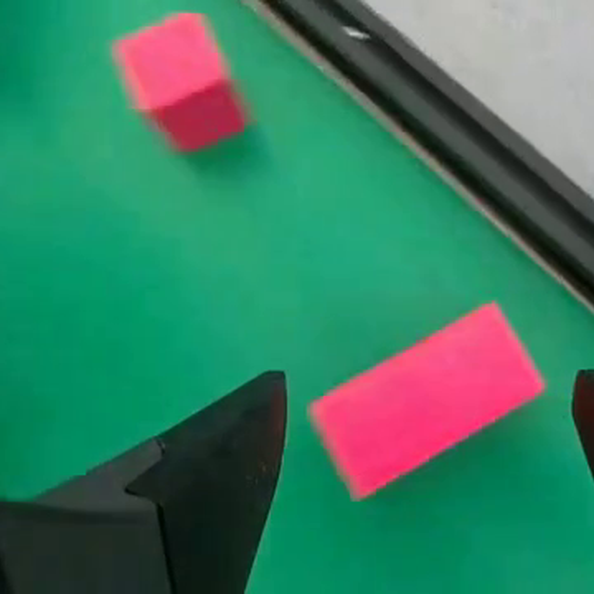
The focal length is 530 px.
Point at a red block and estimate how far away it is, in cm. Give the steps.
Pixel: (451, 385)
Endpoints: (330, 454), (520, 345)
Apparent size = sqrt((520 - 330)^2 + (454 - 345)^2) = 219 px
Actual size: about 6.2 cm
Depth = focal length * actual size / apparent size = 530 * 6.2 / 219 = 15.0 cm
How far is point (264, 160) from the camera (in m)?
0.200
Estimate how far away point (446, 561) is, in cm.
16.9
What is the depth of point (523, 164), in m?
0.175
